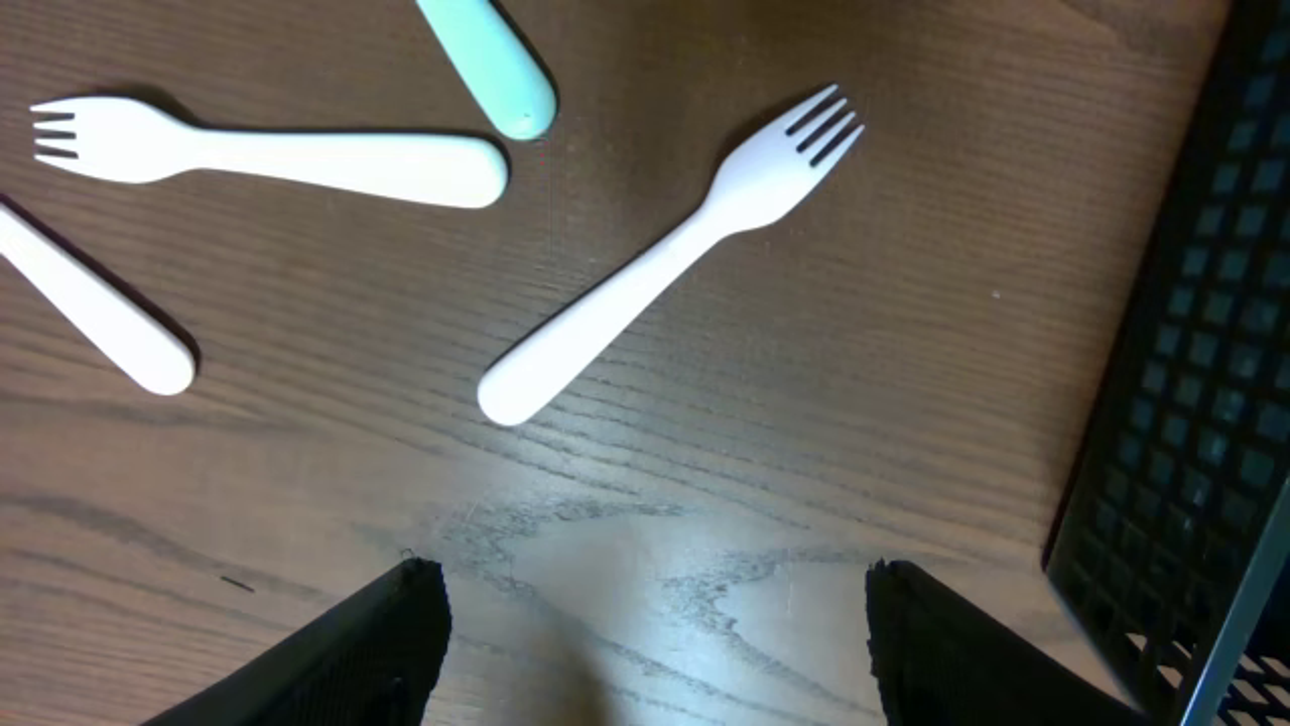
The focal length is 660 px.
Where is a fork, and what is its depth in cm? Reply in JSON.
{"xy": [781, 162], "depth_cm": 20.6}
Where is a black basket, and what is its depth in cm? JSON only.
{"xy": [1172, 541], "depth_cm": 18.3}
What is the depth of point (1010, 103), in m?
0.208
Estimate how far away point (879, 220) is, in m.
0.218
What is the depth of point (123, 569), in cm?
25.7
